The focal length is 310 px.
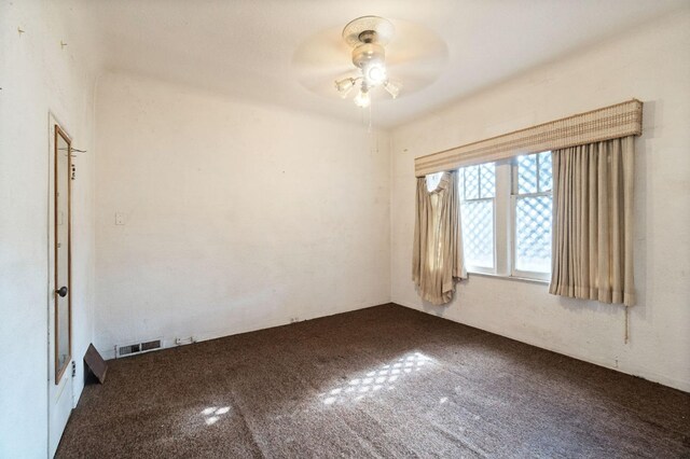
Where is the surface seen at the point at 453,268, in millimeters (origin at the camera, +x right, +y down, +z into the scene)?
(1293, 469, 3740)

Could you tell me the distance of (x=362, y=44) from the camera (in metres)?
2.31

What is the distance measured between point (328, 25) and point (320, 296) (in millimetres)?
3019

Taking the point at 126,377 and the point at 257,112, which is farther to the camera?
the point at 257,112

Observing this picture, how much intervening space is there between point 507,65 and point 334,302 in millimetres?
3269

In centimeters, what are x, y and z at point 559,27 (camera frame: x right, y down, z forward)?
(156, -147, 228)

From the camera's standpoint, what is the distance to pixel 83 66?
2.32 meters

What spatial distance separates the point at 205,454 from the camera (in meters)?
1.66

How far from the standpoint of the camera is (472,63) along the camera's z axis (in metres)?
2.76

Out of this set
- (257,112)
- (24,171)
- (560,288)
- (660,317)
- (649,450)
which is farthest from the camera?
(257,112)

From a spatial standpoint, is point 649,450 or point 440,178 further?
point 440,178

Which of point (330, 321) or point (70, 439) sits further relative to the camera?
point (330, 321)

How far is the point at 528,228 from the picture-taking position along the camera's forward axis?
317 centimetres

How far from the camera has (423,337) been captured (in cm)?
336

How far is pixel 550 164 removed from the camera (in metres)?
2.98

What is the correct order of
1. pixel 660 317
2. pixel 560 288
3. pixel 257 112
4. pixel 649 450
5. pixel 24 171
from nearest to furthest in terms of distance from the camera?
pixel 24 171 → pixel 649 450 → pixel 660 317 → pixel 560 288 → pixel 257 112

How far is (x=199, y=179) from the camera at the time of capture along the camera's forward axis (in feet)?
10.7

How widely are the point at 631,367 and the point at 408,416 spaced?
1.91 metres

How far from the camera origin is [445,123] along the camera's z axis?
3.87 metres

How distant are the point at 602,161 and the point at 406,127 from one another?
8.01 feet

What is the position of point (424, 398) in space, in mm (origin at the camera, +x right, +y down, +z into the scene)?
(557, 1186, 2203)

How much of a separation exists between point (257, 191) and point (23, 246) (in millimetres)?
2438

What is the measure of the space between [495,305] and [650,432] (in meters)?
1.64
